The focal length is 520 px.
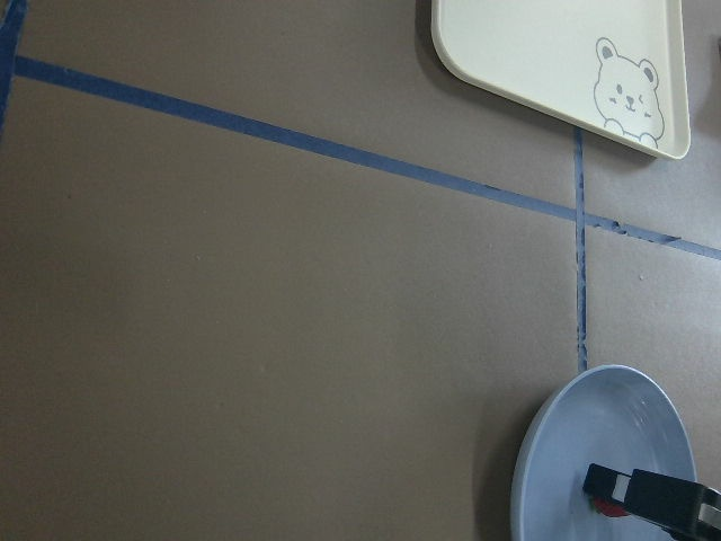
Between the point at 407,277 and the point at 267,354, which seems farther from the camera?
the point at 407,277

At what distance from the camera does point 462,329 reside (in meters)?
0.357

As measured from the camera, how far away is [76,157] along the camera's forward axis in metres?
0.254

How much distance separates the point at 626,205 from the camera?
465 mm

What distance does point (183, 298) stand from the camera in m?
0.270

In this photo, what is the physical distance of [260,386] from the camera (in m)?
0.284

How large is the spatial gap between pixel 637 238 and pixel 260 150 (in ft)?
1.142

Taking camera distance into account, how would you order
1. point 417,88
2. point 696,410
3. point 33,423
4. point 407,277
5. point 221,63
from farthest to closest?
point 696,410, point 417,88, point 407,277, point 221,63, point 33,423

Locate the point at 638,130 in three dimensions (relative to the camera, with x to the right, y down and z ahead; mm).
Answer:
(256, -132, 483)

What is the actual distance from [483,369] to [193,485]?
20.0 centimetres

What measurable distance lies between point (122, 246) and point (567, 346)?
322 millimetres

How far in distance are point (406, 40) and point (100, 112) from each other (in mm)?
207

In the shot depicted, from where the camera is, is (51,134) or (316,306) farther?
(316,306)

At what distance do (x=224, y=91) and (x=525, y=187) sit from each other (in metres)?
0.234

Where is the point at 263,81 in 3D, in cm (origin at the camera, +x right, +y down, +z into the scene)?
(-5.7, -11.2, 30.7)

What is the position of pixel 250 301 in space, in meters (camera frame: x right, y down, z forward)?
(-0.060, 0.015, 0.287)

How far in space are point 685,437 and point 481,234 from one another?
9.60 inches

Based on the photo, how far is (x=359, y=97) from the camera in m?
0.339

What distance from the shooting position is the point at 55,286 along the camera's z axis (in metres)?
0.243

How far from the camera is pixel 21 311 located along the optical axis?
0.235 metres

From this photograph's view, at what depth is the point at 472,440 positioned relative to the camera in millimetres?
350

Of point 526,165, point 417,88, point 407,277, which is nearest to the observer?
point 407,277
